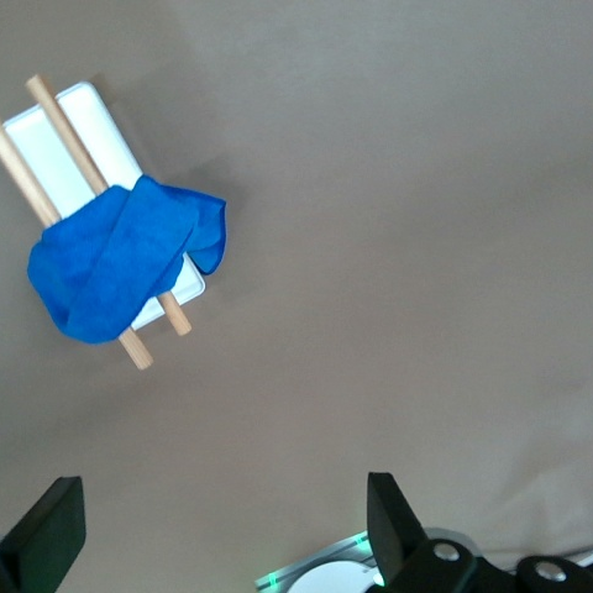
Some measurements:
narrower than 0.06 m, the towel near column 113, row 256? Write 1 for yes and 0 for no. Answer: 0
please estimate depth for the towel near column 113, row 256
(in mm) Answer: 374 mm
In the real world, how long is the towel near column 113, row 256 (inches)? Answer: 6.9 in
